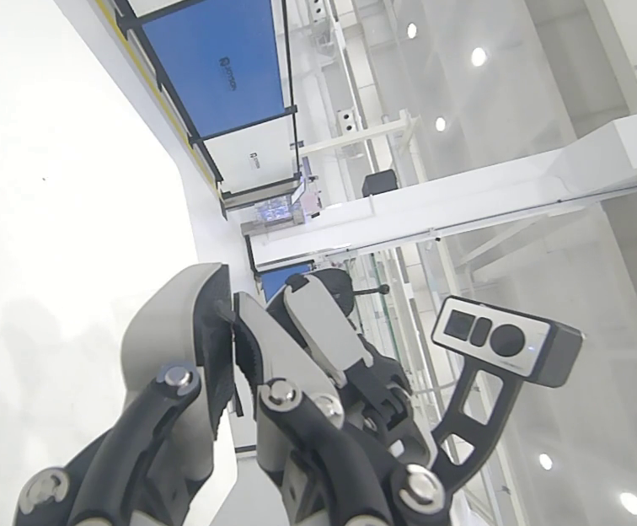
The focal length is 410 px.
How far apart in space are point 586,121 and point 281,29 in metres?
2.24

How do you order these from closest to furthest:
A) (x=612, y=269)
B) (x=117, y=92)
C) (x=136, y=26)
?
(x=117, y=92) < (x=136, y=26) < (x=612, y=269)

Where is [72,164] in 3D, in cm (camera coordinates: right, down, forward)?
(-22.7, -9.4, 32.4)

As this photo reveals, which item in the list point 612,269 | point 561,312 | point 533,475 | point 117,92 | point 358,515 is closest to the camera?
point 358,515

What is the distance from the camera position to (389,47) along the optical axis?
5088mm

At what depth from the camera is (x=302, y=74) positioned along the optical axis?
4448 mm

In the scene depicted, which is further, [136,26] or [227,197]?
[227,197]

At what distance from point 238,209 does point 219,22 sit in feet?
6.13

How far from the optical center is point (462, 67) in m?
4.14

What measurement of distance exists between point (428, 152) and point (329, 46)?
1621 millimetres

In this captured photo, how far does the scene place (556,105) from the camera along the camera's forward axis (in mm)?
3315

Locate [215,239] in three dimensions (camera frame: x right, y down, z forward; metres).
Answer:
(-0.815, -0.186, 2.988)

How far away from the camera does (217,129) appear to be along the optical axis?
2708 millimetres

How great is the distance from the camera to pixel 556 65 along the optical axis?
10.988 feet

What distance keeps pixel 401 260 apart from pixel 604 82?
2.46 m

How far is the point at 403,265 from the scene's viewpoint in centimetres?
503.6

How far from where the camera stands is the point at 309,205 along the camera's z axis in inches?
136.43

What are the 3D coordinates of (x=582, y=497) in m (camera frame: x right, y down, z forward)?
(2.187, 1.975, 3.597)

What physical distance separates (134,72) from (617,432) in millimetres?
4089

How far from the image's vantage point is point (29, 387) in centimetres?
20.6

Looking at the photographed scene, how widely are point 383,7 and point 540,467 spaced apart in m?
5.29

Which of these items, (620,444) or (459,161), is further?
(459,161)

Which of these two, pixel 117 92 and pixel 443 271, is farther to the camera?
pixel 443 271
